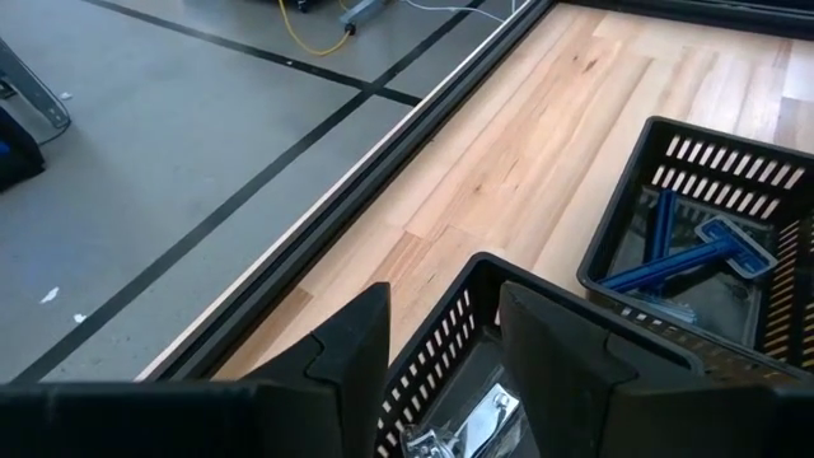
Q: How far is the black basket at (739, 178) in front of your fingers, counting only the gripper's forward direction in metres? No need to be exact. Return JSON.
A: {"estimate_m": 0.17}
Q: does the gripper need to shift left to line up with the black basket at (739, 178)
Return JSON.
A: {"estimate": false}
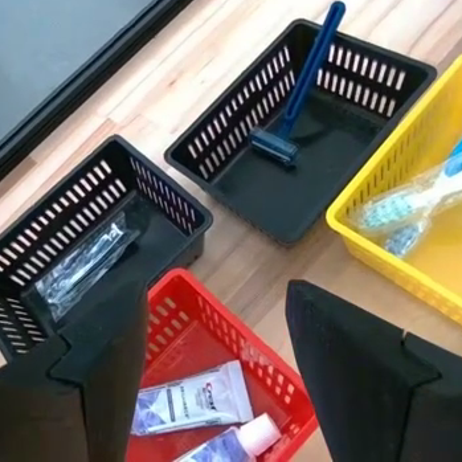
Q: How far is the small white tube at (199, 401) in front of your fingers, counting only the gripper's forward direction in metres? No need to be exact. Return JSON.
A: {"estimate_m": 0.11}
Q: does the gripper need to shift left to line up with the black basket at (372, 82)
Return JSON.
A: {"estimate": false}
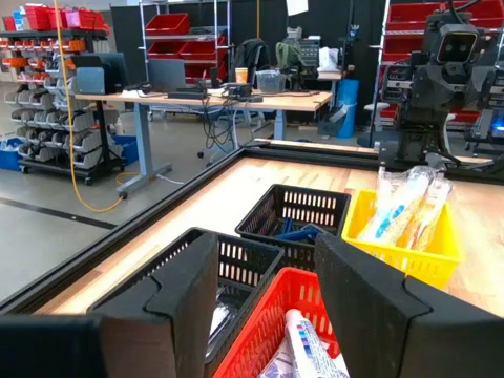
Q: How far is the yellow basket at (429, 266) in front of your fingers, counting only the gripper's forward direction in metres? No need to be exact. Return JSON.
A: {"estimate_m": 0.18}
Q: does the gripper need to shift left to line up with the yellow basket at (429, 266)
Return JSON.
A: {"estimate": false}
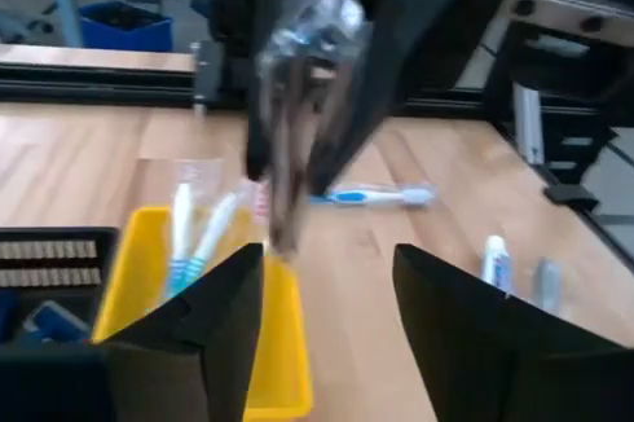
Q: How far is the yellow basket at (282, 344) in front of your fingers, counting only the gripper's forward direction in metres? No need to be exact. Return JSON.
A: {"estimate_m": 0.12}
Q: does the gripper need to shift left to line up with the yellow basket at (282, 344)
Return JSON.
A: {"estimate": true}
